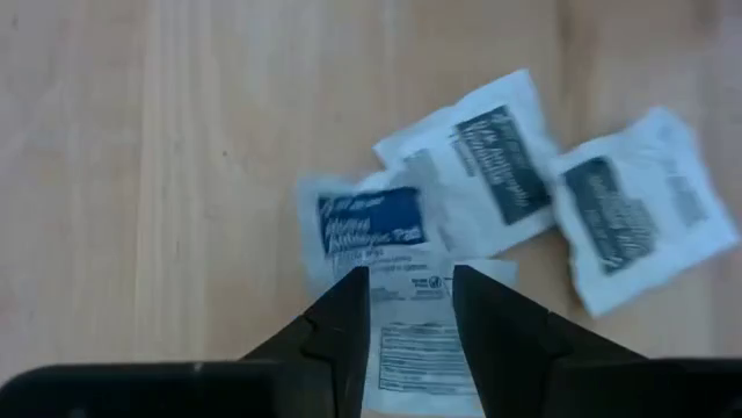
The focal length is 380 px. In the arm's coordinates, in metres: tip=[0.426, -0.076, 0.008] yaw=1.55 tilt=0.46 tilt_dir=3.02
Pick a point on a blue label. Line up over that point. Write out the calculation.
Blue label: pixel (366, 220)
Where the gripper would land: (406, 277)
Offset right in the picture ≈ -0.011 m
Offset up in the picture ≈ 0.018 m
Picture right, in the arm's axes = (cos(yaw), sin(yaw)) = (cos(1.55), sin(1.55)) = (0.021, 1.000)
Picture up, in the arm's axes = (-sin(yaw), cos(yaw)) = (-1.000, 0.021)
Move = offset right · picture right + offset up · picture up = -0.011 · (0.021, 1.000) + 0.018 · (-1.000, 0.021) = (-0.018, -0.011) m
Target = tip + move = (0.426, -0.076) + (-0.018, -0.011) = (0.408, -0.087) m
Distance to move = √((-0.018)² + (-0.011)²) = 0.021 m
Already lined up (within 0.02 m)? 0.021 ≥ 0.02, so no
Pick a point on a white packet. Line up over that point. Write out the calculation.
White packet: pixel (645, 222)
Where the gripper would land: (406, 277)
Offset right in the picture ≈ 0.077 m
Offset up in the picture ≈ 0.017 m
Picture right, in the arm's axes = (cos(yaw), sin(yaw)) = (cos(1.55), sin(1.55)) = (0.021, 1.000)
Picture up, in the arm's axes = (-sin(yaw), cos(yaw)) = (-1.000, 0.021)
Move = offset right · picture right + offset up · picture up = 0.077 · (0.021, 1.000) + 0.017 · (-1.000, 0.021) = (-0.015, 0.077) m
Target = tip + move = (0.426, -0.076) + (-0.015, 0.077) = (0.411, 0.001) m
Distance to move = √((-0.015)² + 0.077²) = 0.078 m
Already lined up (within 0.02 m)? 0.078 ≥ 0.02, so no
